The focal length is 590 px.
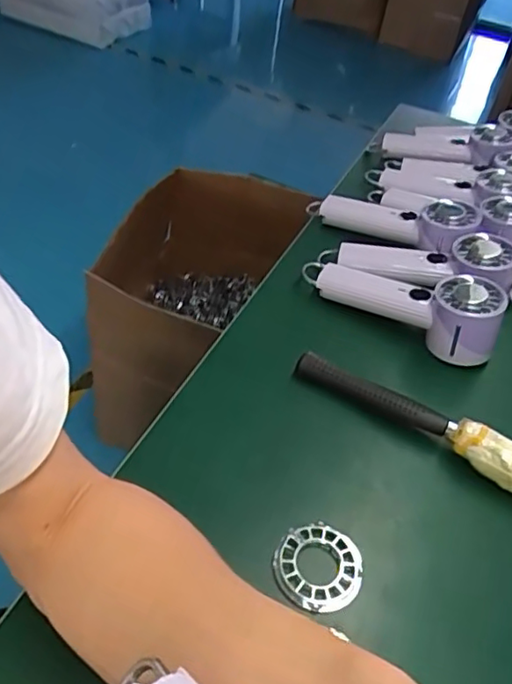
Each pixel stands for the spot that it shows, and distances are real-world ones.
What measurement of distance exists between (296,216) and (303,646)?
1098 mm

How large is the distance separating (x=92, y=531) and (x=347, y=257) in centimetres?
41.7

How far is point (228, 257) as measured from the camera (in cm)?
134.1

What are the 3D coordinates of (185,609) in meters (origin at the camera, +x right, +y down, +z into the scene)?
(-0.028, 0.107, 0.240)

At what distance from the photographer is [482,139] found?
2.579 ft

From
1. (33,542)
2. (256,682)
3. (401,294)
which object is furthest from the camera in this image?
(401,294)

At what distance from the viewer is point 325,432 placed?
0.49 m

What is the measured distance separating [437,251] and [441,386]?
0.15m

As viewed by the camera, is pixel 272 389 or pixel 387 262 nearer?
pixel 272 389

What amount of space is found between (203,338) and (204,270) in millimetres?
492

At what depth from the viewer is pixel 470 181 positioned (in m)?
0.74

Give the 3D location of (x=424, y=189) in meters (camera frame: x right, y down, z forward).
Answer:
(0.213, -0.193, 0.742)

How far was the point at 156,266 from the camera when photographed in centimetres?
140.0

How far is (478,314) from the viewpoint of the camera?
1.710 ft

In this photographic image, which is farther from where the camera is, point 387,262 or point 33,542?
point 387,262

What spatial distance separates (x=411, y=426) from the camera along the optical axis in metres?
0.49

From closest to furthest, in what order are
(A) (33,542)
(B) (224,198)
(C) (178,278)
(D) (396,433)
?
(A) (33,542), (D) (396,433), (B) (224,198), (C) (178,278)

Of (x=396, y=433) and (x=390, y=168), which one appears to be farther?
(x=390, y=168)

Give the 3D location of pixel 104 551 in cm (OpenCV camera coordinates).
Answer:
(-7.2, 9.9, 28.5)

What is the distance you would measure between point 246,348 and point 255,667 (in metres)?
0.35

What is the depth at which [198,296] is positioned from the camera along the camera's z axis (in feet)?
4.49

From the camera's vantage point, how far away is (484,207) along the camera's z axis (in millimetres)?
660

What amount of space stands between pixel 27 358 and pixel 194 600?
143 millimetres
